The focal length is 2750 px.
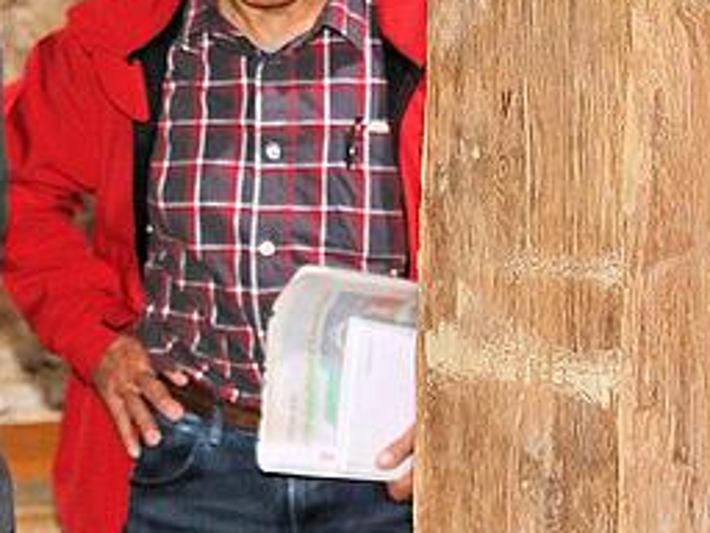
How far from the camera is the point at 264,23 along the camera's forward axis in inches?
139

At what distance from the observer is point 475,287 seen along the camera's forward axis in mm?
1953

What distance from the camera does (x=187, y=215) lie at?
11.6 feet

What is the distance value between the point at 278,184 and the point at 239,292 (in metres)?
0.15

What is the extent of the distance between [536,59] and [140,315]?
1.91 metres

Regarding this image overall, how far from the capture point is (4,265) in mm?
3828

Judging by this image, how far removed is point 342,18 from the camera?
350 centimetres

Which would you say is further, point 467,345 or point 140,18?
point 140,18

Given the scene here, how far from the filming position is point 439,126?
199 cm

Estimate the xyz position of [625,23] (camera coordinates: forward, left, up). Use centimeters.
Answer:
(175, -17, 15)

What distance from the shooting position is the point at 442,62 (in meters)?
1.97

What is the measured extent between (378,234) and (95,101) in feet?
1.46

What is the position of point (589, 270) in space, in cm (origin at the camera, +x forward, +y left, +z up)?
(181, -15, 0)

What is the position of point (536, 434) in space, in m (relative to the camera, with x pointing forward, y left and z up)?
(1.87, -0.12, -0.11)

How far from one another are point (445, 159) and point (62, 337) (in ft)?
5.99

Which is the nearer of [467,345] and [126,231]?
[467,345]

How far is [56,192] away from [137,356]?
0.35 metres

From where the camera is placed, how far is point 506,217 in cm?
190

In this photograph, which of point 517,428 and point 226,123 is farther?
point 226,123

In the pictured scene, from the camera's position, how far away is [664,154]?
5.81ft

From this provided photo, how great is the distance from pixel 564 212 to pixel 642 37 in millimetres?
143
